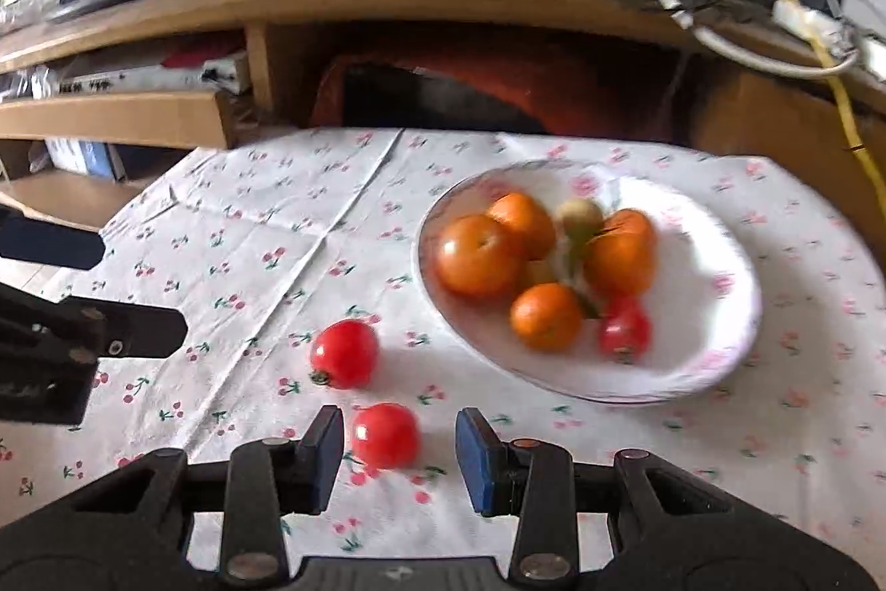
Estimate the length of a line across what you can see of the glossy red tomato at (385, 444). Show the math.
Physical span ≈ 2.7 cm
Edge pixels: (385, 403), (385, 468)
Span in the image = 468 − 403 = 65 px
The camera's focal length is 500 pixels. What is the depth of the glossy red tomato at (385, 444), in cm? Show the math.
Depth = focal length × physical span ÷ span in the image = 500 × 2.7 ÷ 65 = 20.8 cm
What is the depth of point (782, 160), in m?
0.29
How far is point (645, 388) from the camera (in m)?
0.20
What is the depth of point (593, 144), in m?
0.35
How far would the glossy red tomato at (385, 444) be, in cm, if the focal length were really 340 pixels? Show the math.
Depth = focal length × physical span ÷ span in the image = 340 × 2.7 ÷ 65 = 14.1 cm
